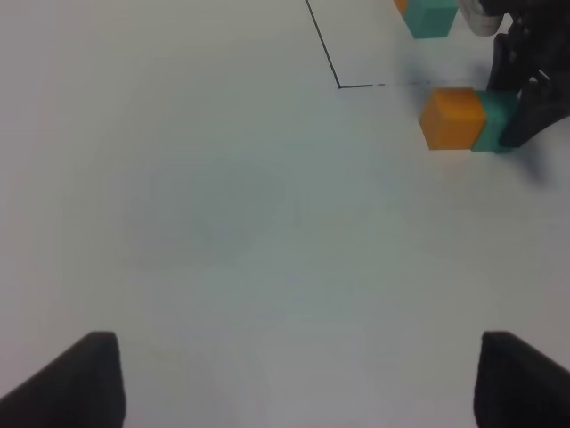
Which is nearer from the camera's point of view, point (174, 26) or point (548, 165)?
point (548, 165)

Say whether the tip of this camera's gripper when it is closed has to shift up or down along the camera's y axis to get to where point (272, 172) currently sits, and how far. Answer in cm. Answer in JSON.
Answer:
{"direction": "up", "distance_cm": 6.8}

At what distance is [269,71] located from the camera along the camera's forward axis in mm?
537

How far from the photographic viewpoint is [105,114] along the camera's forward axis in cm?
48.0

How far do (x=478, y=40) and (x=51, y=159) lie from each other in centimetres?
45.7

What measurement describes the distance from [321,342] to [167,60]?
32.2cm

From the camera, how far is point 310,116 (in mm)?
505

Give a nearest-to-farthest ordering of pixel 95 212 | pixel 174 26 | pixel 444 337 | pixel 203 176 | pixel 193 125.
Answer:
pixel 444 337, pixel 95 212, pixel 203 176, pixel 193 125, pixel 174 26

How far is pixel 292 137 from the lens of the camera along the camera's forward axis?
1.594ft

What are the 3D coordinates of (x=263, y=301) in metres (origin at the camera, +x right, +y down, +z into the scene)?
(-0.019, 0.060, 0.384)

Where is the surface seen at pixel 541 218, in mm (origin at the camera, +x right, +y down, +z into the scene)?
(211, 1, 457)

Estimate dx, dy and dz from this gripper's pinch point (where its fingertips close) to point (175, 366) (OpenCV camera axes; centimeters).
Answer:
(-7.7, 6.6, 22.6)

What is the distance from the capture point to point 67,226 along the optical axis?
0.41 m

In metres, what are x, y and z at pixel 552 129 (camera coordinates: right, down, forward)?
(0.253, -0.084, 0.525)

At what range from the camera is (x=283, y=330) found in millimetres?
373

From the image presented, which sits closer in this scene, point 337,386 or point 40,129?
point 337,386

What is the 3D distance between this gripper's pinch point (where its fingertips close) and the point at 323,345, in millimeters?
253

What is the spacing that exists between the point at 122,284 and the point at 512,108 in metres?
0.35

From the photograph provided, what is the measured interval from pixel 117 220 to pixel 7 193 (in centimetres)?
8.7

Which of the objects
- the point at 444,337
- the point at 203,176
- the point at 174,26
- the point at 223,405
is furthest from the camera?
the point at 174,26

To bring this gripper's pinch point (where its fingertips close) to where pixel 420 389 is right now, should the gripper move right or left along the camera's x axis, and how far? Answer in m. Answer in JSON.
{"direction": "right", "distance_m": 0.083}

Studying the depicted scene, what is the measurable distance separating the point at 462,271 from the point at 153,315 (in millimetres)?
232

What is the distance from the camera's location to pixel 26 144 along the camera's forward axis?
45.0 centimetres

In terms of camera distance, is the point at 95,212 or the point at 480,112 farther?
the point at 480,112

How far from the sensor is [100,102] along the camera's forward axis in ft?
1.60

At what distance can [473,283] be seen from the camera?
411mm

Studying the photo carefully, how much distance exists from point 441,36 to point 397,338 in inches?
14.55
